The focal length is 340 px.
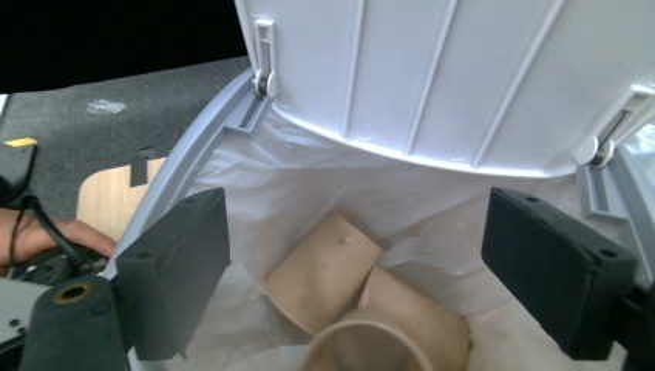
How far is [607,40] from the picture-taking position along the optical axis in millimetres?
114

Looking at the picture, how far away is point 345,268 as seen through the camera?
0.851 feet

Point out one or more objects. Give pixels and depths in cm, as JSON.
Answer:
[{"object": "white bag", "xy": [309, 186], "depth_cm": 23.0}]

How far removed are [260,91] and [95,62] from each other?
1319mm

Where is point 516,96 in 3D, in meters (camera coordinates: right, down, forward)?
(0.077, -0.036, 0.135)

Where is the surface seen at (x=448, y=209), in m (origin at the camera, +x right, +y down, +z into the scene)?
(0.084, 0.017, 0.231)

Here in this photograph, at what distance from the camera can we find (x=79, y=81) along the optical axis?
1.196 metres

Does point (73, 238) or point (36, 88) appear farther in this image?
point (36, 88)

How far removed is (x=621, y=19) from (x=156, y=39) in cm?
133.8

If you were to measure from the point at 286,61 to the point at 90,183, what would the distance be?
0.392 m

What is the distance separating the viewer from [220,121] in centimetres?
14.8

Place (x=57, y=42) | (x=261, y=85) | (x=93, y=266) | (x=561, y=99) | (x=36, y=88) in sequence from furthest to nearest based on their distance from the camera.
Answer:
(x=36, y=88) → (x=57, y=42) → (x=93, y=266) → (x=261, y=85) → (x=561, y=99)

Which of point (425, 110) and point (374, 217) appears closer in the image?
point (425, 110)

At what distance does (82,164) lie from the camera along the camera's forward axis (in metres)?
1.230

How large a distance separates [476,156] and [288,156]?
94 mm

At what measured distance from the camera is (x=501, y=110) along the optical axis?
140 millimetres

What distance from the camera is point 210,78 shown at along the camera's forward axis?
1488mm

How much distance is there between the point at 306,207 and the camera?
25.9cm
